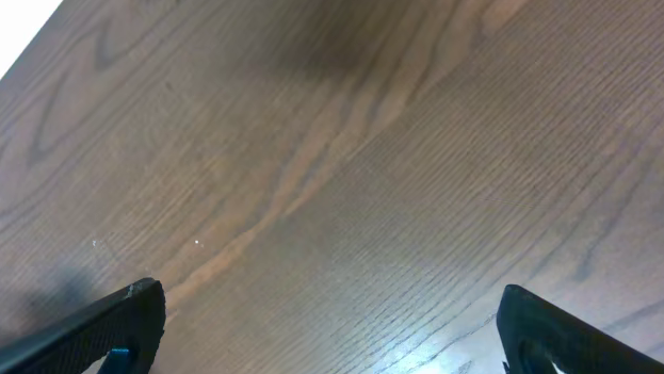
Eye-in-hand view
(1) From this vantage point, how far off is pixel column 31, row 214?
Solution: Around 38.1 centimetres.
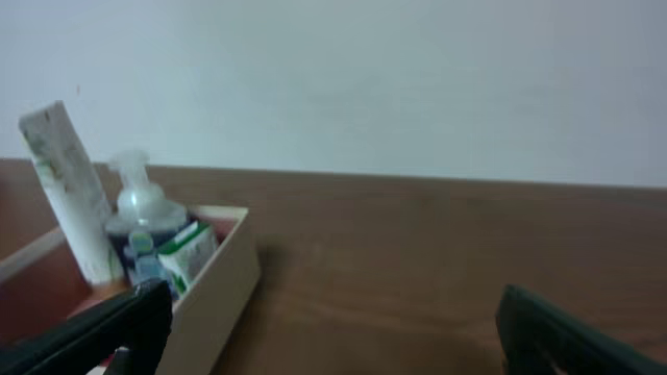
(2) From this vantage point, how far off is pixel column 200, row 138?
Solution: Around 68.1 centimetres.
